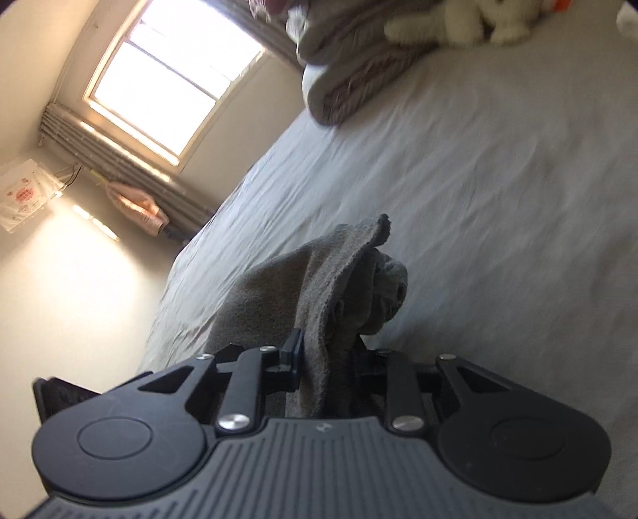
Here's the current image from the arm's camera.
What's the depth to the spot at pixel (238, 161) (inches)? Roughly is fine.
98 inches
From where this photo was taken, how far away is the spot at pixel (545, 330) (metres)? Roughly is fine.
0.15 metres
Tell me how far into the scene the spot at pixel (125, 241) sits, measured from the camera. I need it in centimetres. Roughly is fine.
232 centimetres
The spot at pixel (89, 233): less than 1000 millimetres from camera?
Nope
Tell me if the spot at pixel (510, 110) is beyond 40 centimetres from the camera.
Nope
